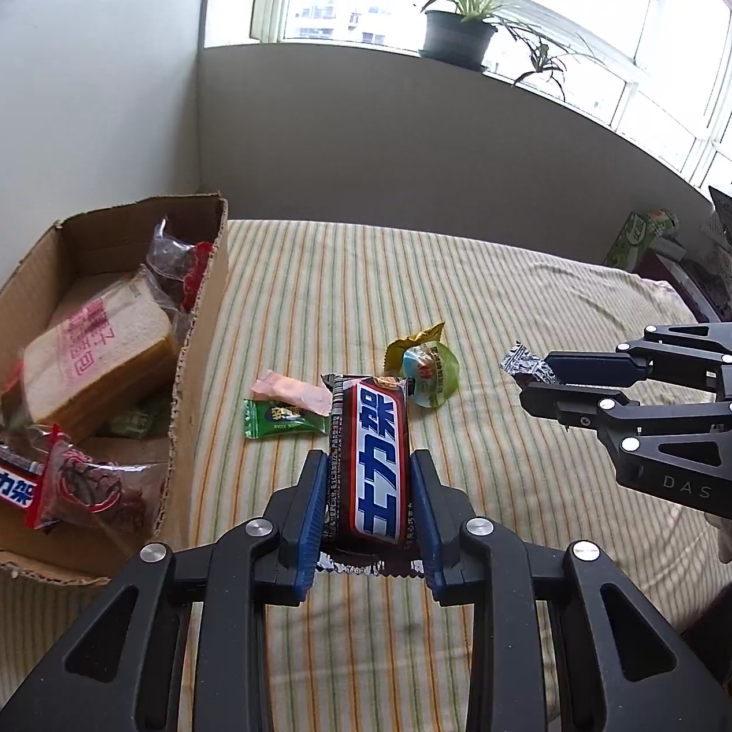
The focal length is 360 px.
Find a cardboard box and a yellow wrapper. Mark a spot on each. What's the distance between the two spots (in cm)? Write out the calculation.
Cardboard box: pixel (107, 241), depth ~ 22.4 cm
Yellow wrapper: pixel (431, 335), depth ~ 22.5 cm
Offset in the image plane ~ 27.2 cm
Depth offset = 22.5 - 22.4 = 0.1 cm
Total distance = sqrt(offset in the image plane**2 + depth offset**2) = sqrt(27.2**2 + 0.1**2) = 27.2 cm
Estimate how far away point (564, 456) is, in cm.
20.5
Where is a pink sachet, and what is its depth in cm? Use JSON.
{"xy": [277, 387], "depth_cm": 19.9}
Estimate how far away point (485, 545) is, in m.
0.07
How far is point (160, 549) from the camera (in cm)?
6.4
